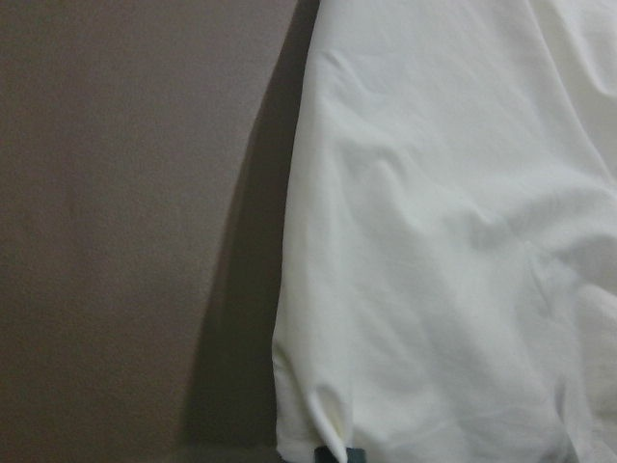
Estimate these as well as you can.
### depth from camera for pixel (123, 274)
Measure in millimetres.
Depth: 151 mm.

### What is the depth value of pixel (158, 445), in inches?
Approximately 5.9 in.

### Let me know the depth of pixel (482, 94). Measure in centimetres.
Its depth is about 27.7 cm.

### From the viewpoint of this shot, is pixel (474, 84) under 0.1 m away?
no

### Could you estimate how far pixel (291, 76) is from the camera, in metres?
Approximately 0.202 m.

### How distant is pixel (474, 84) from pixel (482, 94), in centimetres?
Around 0.8 cm.

